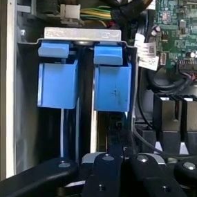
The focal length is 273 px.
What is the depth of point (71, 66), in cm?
15.9
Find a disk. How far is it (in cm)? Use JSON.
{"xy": [111, 83], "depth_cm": 15.8}
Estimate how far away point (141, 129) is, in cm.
23.5
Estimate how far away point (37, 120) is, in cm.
21.1
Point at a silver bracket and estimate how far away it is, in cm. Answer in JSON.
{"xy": [81, 34], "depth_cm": 15.7}
